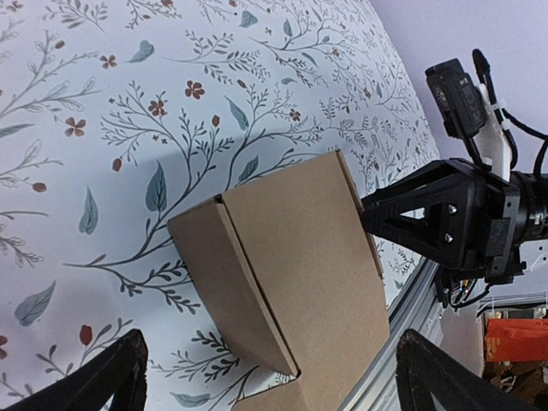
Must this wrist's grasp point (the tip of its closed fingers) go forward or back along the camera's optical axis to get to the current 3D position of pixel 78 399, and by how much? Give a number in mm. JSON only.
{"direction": "back", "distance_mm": 43}

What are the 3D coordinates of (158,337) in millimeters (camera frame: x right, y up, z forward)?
(-67, -81, 152)

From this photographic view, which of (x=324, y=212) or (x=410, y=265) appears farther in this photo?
(x=410, y=265)

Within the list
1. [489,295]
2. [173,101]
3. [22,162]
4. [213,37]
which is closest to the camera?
[22,162]

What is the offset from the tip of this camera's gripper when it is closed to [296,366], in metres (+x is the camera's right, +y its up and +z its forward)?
(0.013, -0.034, 0.044)

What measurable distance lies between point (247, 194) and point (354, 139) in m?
0.23

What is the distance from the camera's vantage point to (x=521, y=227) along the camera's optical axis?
15.9cm

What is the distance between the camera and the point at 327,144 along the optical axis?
295 millimetres

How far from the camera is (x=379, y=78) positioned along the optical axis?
436 mm

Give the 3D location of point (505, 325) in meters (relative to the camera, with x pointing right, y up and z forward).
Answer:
(0.737, -0.392, 0.656)

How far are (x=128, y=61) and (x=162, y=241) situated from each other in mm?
128

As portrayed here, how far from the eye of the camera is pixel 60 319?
0.390 feet

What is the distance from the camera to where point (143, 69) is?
0.18 metres

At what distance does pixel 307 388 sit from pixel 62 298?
142 millimetres

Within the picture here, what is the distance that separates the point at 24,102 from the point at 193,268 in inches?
5.79

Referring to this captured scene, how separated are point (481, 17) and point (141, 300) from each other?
75.3cm

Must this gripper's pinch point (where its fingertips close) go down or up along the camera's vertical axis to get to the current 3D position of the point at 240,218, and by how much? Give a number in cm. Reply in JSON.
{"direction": "up", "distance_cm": 4.5}

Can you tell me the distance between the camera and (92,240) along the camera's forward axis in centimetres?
14.1

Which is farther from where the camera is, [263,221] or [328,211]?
[328,211]

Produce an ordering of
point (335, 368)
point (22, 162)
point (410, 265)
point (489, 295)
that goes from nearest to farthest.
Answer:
1. point (22, 162)
2. point (335, 368)
3. point (410, 265)
4. point (489, 295)

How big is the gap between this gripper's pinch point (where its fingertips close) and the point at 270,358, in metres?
0.06

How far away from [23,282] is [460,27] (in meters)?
0.78

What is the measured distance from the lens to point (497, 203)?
0.15 m

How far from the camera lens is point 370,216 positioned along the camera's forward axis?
0.20 meters

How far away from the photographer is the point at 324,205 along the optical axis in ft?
0.57

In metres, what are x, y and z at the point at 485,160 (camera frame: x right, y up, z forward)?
(0.157, 0.030, 0.174)

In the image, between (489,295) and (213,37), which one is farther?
(489,295)
